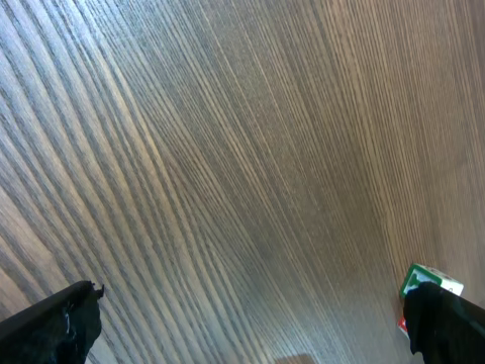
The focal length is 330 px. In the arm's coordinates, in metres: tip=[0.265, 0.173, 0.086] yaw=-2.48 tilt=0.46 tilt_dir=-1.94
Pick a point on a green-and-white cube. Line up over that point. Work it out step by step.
Green-and-white cube: at (421, 273)
Where the gripper would land: (187, 204)
Error right in the image ≈ 0.186 m
Error up in the image ≈ -0.077 m
Image right, in the arm's axes = (cos(yaw), sin(yaw)) = (cos(-2.48), sin(-2.48)) = (-0.789, -0.614)
Image up, in the arm's axes = (-sin(yaw), cos(yaw)) = (0.614, -0.789)
Move = error right × image right + error up × image up = 0.186 × (-0.789, -0.614) + (-0.077) × (0.614, -0.789) = (-0.194, -0.053) m
Target = tip + move = (0.265, 0.173) + (-0.194, -0.053) = (0.071, 0.120) m
Length of the move = √((-0.194)² + (-0.053)²) = 0.201 m
Lined up to begin with (within 0.02 m)? 0.201 ≥ 0.02, so no
